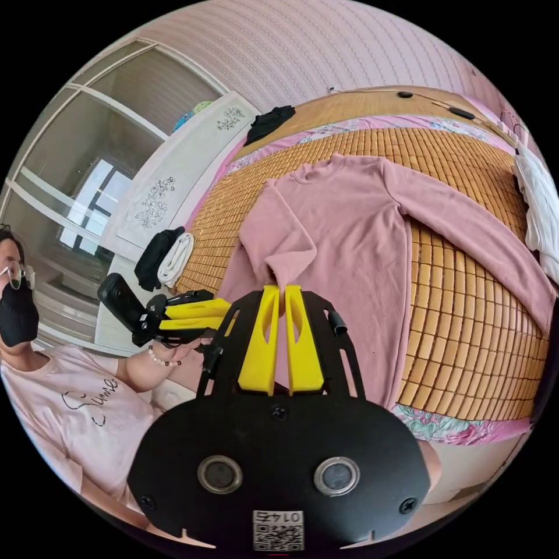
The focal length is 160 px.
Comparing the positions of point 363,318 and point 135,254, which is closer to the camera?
point 363,318

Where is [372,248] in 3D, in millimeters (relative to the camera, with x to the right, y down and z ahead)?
(158, -61, 251)

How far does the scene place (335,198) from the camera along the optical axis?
0.34 m

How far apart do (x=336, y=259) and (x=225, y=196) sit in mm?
683

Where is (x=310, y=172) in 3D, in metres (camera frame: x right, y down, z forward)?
(0.082, -0.312, 0.389)

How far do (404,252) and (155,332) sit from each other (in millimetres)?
365

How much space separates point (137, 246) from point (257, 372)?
113.1cm

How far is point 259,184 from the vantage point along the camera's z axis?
56.1 centimetres

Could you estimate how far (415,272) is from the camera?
20.5cm

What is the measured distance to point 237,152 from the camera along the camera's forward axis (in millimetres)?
969

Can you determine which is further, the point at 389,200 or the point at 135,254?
the point at 135,254

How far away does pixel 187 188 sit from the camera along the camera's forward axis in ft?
2.87

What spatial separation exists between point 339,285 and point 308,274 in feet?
0.21

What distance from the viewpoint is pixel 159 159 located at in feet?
2.21

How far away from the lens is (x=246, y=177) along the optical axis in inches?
26.35

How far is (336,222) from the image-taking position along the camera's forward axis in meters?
0.32

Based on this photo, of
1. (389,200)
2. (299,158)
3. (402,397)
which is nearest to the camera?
(402,397)

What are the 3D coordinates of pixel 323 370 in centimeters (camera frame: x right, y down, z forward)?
(1.8, 3.7, 6.3)

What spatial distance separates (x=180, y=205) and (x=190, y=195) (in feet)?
0.32

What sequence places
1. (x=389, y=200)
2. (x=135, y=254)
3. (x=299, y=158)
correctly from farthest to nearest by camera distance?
1. (x=135, y=254)
2. (x=299, y=158)
3. (x=389, y=200)

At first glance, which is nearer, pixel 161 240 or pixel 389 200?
pixel 389 200

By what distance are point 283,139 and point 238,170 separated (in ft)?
0.99

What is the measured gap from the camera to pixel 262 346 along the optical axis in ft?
0.24
